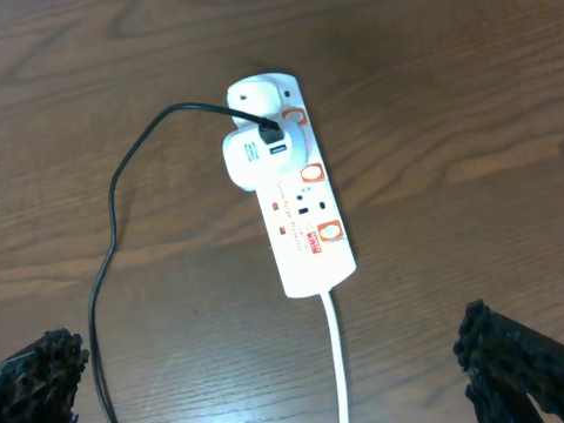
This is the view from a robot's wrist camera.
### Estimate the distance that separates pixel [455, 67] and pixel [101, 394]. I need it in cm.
46.0

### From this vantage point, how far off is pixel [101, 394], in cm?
35.1

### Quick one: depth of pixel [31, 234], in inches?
14.9

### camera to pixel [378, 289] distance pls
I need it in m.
0.350

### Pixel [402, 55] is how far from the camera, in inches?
14.9

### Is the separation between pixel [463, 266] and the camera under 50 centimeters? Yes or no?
Yes

